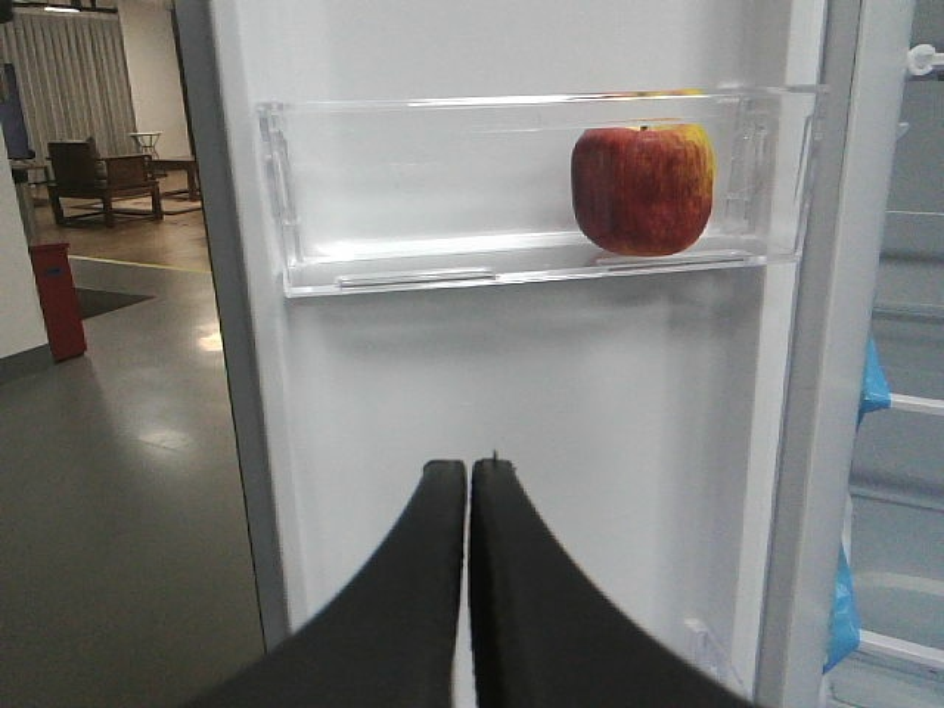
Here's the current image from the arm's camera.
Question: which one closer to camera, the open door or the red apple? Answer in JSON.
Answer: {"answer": "red apple"}

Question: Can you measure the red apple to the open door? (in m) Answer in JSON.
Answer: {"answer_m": 0.17}

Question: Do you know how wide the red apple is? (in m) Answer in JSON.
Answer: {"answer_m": 0.07}

